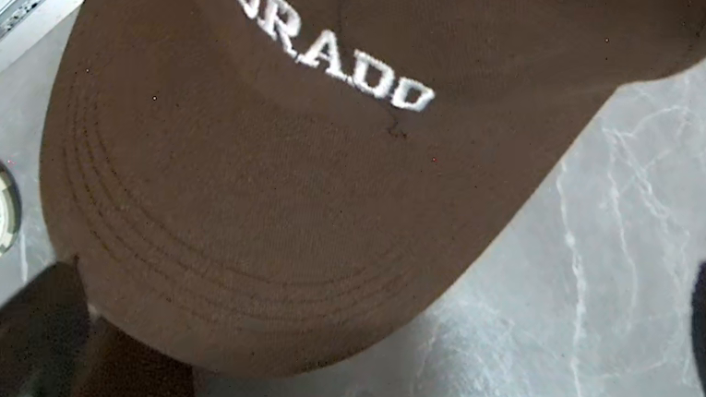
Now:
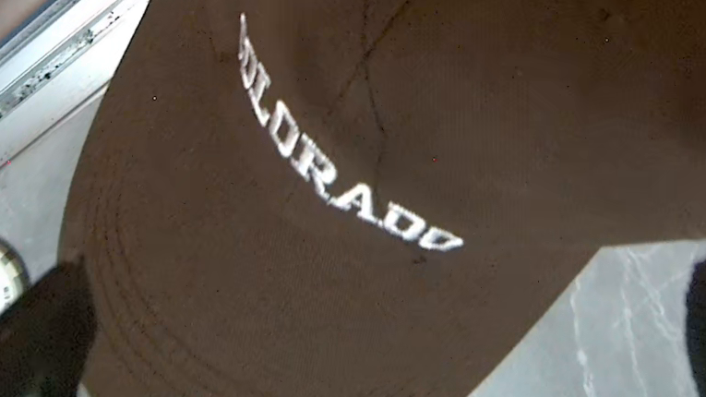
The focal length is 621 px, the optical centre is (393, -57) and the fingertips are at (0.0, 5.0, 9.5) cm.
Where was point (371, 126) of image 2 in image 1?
out of view
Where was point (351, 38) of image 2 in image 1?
out of view
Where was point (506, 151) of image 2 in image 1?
out of view
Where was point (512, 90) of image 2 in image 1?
out of view
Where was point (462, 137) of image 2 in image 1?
out of view
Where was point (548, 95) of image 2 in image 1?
out of view
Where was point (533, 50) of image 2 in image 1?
out of view
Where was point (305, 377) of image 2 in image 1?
[290, 259]
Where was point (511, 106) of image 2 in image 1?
out of view
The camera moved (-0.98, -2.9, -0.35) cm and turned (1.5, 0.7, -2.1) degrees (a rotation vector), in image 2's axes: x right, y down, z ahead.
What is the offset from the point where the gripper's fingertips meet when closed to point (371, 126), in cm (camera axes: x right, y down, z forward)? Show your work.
Match in image 1: out of view, so can't triangulate
Depth ≈ 12.5 cm
Right of the camera ≈ -0.5 cm
Down from the camera ≈ 3.4 cm
From the fingertips = (right, down, depth) - fingertips = (-0.5, 3.4, 12.5) - (0.0, 5.0, 9.5) = (-0.5, -1.6, 3.0) cm
Between the fingers? no
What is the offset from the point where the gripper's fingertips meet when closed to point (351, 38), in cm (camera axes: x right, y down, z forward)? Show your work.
Match in image 1: out of view, so can't triangulate
Depth ≈ 12.3 cm
Right of the camera = (x - centre x) * depth / focal length = (351 - 393) * 12.3 / 621 = -0.8 cm
Down from the camera = (y - centre y) * depth / focal length = (38 - (-57)) * 12.3 / 621 = 1.9 cm
From the fingertips = (right, down, depth) - fingertips = (-0.8, 1.9, 12.3) - (0.0, 5.0, 9.5) = (-0.8, -3.1, 2.8) cm
Between the fingers? no
